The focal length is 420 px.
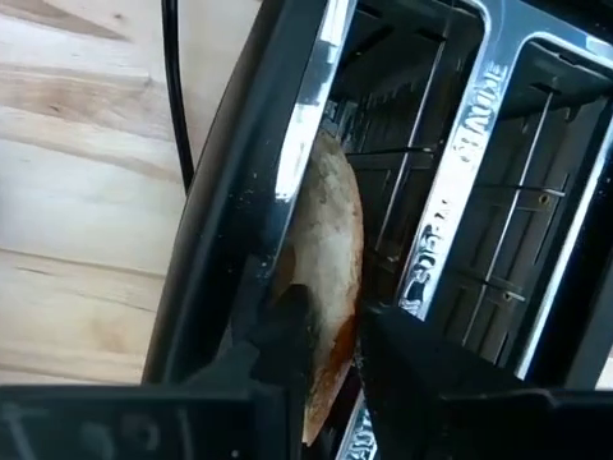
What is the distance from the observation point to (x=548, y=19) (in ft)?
0.328

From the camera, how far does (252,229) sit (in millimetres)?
95

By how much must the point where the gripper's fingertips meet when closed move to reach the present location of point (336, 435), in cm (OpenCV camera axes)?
(0.1, 3.7, 0.3)

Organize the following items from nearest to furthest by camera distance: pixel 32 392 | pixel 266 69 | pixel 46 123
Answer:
1. pixel 32 392
2. pixel 266 69
3. pixel 46 123

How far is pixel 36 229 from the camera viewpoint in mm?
230

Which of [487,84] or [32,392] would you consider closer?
[32,392]

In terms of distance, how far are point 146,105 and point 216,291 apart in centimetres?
17.6

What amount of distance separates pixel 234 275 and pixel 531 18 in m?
0.092

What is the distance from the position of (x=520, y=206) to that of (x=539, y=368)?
0.149 ft

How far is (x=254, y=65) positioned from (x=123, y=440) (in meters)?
0.080

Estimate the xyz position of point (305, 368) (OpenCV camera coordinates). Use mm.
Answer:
(0, 27, 80)

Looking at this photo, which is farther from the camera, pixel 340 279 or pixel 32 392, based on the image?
pixel 340 279

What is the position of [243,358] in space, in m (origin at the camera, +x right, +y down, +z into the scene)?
(-0.010, 0.021, 0.066)

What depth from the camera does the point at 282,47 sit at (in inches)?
3.60

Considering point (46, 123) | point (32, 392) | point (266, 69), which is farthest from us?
point (46, 123)

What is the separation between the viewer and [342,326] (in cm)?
9.7

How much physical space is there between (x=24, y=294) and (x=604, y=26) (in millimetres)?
283

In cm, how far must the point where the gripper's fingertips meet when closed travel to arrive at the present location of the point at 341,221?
2.2

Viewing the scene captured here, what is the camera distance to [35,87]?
0.717 feet

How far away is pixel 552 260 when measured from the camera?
0.111 m

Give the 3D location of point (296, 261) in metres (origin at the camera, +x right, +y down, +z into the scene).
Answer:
(-0.003, 0.008, 0.107)

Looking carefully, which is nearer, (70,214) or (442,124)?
(442,124)

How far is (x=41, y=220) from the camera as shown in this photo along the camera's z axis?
0.754 feet

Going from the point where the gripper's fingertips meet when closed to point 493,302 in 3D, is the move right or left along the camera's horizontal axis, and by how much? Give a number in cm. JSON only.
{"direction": "right", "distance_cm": 4.8}

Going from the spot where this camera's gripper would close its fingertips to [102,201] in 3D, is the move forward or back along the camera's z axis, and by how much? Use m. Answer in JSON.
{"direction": "forward", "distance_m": 0.126}

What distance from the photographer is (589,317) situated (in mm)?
106
